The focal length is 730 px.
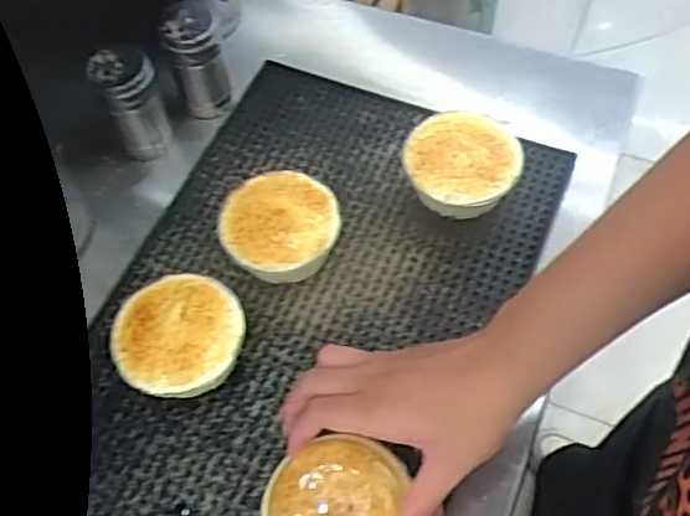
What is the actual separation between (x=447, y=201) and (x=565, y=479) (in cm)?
64.4

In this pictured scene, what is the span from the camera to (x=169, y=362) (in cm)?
48.7

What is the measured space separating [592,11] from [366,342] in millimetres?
1583

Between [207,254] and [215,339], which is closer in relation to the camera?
[215,339]

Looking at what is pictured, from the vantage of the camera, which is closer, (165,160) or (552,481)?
(165,160)

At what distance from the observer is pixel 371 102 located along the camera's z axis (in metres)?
0.658

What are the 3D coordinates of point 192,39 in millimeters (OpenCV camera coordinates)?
(-124, -179, 593)

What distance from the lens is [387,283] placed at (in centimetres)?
56.8

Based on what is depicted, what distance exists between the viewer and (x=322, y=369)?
43.7cm

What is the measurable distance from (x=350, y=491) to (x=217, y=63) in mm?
377

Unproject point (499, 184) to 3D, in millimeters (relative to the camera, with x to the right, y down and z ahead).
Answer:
(116, -55, 545)

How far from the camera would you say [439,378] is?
1.292 feet

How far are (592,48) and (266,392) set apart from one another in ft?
5.241

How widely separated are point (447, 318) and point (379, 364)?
137 mm

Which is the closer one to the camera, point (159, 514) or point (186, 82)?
point (159, 514)

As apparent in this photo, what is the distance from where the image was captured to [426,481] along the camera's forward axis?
0.402 meters

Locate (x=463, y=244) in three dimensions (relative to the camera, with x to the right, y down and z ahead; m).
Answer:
(0.094, -0.010, 0.578)

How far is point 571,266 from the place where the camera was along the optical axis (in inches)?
15.11

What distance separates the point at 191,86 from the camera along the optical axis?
2.137 ft

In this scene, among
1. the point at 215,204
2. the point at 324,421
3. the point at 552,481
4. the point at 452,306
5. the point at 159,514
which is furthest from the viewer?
the point at 552,481

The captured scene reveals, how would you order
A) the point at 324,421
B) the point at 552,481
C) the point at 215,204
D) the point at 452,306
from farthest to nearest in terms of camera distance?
the point at 552,481
the point at 215,204
the point at 452,306
the point at 324,421

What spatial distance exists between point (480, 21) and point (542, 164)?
109.3 cm

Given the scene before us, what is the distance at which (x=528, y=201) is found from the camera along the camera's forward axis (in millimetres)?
593
